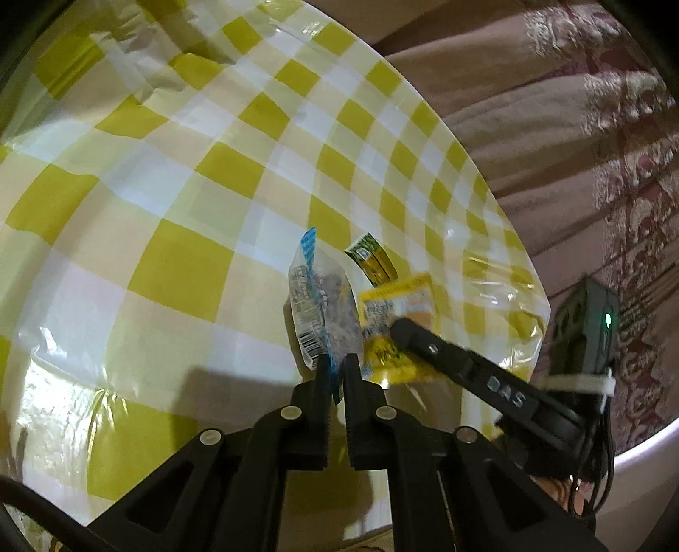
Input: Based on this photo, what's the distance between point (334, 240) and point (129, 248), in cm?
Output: My estimate is 18.7 centimeters.
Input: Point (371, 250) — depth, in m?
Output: I'd say 0.272 meters.
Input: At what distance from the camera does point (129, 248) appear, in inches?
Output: Close to 4.6 inches.
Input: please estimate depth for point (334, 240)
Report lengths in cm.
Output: Its depth is about 25.7 centimeters.
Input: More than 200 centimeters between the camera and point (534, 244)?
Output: No
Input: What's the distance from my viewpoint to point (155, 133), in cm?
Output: Close to 15.0 centimeters.
